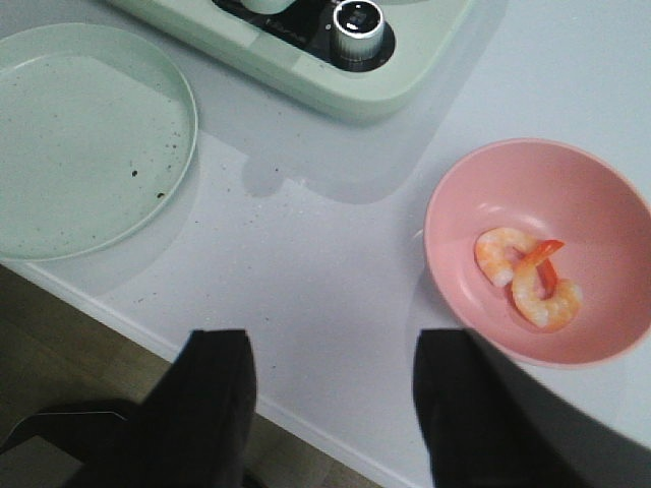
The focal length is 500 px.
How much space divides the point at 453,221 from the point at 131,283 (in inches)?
8.08

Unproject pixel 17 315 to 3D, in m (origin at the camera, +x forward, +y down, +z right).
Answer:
(1.039, 0.171, -0.645)

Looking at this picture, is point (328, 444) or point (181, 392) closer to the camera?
point (181, 392)

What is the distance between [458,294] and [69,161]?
10.74 inches

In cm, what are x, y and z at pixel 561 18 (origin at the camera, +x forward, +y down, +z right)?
(41.3, -17.6, 19.1)

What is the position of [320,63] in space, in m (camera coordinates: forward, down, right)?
(0.315, -0.107, -0.005)

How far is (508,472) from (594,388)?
0.273 metres

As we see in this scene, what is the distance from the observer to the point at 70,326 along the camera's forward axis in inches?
40.67

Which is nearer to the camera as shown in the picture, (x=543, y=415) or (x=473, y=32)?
(x=543, y=415)

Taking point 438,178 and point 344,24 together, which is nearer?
point 344,24

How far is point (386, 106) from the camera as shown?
1.041 ft

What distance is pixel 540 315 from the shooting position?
0.302m

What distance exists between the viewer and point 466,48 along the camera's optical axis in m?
0.398

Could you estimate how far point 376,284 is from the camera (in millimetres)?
322

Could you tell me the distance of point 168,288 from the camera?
314mm

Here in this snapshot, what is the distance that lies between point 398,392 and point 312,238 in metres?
0.111

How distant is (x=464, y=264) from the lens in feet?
1.047

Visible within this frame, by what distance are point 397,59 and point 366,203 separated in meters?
0.096

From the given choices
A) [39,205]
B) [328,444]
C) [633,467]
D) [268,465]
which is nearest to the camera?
[633,467]

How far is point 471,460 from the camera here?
75 mm

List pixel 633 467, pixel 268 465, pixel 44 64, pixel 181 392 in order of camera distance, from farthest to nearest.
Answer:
1. pixel 268 465
2. pixel 44 64
3. pixel 181 392
4. pixel 633 467

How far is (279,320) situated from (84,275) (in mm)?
125

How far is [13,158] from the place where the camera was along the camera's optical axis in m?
0.341
